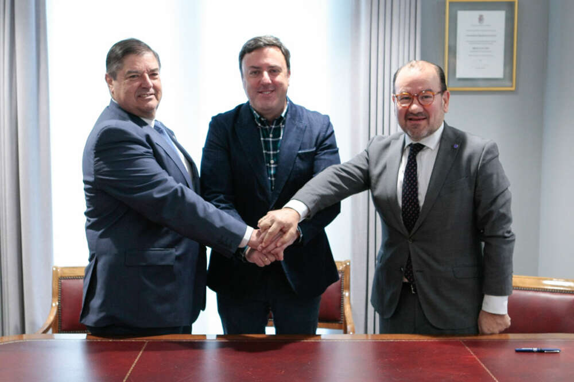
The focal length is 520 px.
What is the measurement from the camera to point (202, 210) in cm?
187

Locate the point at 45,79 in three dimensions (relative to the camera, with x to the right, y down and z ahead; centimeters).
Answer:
(-155, -72, 333)

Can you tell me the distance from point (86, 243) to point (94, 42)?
138 centimetres

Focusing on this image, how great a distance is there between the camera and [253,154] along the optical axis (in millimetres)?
2074

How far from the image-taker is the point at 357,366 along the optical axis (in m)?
1.43

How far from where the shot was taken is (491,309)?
182cm

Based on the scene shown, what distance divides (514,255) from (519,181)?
1.68 feet

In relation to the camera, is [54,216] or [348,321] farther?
[54,216]

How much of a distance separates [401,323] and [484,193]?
564 mm

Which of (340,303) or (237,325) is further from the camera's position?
(340,303)

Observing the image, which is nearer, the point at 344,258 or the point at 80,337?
the point at 80,337

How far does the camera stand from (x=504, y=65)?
3412mm

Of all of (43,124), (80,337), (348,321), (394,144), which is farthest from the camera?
(43,124)

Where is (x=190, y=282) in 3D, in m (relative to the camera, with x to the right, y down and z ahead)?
(-0.36, 0.34, 1.91)

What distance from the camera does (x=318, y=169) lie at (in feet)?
7.02

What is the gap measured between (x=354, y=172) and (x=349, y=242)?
1.54 m

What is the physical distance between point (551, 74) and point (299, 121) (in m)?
2.11

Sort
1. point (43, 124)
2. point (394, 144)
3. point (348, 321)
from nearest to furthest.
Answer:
point (394, 144), point (348, 321), point (43, 124)

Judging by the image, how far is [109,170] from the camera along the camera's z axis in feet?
6.00

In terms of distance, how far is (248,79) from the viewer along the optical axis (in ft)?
6.85

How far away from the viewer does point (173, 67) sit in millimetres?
3551

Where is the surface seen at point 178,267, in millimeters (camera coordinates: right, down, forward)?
(-391, 277, 1861)

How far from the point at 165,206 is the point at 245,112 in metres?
0.58
